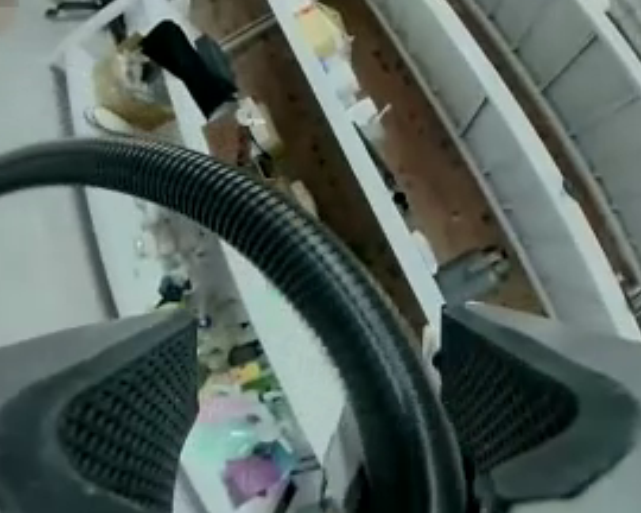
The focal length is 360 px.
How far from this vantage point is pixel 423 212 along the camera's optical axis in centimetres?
157.9

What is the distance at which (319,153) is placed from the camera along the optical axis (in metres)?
1.613

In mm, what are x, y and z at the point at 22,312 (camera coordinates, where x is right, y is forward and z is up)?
(-867, 935, -222)

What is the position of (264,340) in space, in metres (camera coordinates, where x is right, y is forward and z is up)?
(-0.150, 1.017, -0.233)

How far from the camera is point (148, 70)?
4.077ft

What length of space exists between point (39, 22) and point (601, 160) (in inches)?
102.20

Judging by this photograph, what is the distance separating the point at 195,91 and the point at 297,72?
2.341ft

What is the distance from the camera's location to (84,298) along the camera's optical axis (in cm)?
118.5

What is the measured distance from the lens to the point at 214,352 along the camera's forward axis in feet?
4.274

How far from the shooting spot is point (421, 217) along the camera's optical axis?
5.194ft

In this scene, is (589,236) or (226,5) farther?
(226,5)

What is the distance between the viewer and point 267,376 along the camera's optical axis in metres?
1.217

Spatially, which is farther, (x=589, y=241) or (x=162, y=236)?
(x=162, y=236)

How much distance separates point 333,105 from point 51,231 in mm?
1064

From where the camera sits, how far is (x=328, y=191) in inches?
63.73

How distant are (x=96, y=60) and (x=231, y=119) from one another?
0.835 m

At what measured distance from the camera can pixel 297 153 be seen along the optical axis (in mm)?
1635

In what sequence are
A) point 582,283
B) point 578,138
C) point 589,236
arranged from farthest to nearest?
point 578,138 > point 582,283 > point 589,236

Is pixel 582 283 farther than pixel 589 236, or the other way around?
pixel 582 283

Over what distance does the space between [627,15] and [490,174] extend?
1192 millimetres

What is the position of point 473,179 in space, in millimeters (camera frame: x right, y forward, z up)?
(689, 1516, 318)

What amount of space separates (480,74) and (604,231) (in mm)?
1053

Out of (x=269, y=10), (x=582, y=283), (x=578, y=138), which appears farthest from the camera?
(x=269, y=10)
